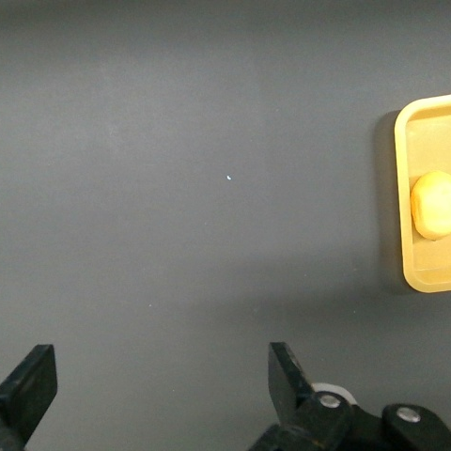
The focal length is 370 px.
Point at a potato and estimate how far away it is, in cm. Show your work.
Pixel: (435, 205)
Edges: (436, 171), (436, 240)
Span in the image = 240 − 171 = 69 px
Physical span ≈ 9.0 cm
Depth = focal length × physical span / span in the image = 370 × 9.0 / 69 = 48.3 cm
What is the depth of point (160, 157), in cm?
52.2
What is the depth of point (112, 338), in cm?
56.7
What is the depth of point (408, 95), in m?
0.493
